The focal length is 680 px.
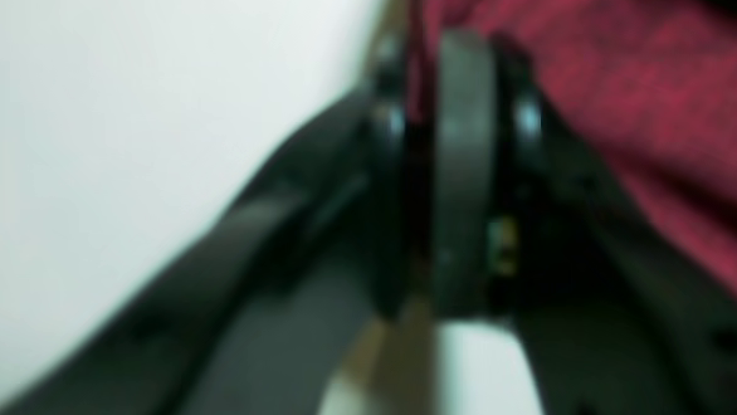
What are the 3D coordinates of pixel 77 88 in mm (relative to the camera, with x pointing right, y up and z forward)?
(-55, 23, 134)

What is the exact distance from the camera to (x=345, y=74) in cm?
13.2

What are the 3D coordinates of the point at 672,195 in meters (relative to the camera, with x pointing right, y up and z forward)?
(0.059, 0.002, 0.128)

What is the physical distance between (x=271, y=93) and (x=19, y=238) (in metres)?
0.054

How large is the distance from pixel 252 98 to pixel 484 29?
4.7 cm

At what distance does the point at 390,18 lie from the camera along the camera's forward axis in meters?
0.131

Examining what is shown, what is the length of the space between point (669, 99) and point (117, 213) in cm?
10.8

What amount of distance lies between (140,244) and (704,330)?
0.104 m

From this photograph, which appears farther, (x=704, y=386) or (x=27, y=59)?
(x=27, y=59)

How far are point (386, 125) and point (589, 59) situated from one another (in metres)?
0.051

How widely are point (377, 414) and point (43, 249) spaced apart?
0.070 meters

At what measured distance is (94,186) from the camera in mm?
135

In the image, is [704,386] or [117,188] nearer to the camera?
[704,386]

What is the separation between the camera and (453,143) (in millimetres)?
98

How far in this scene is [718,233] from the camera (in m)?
0.128

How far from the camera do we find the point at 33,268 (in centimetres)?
13.7

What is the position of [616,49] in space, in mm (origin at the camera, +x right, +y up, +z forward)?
(48, 31, 127)

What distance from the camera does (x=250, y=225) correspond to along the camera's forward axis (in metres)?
0.079

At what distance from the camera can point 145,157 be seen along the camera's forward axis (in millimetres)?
134

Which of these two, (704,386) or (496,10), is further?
(496,10)

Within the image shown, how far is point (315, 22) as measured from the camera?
0.132 metres
